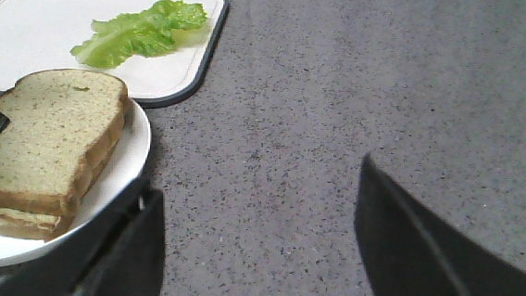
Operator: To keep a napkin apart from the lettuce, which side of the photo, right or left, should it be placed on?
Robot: Right.
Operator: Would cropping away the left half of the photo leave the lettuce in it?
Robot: No.
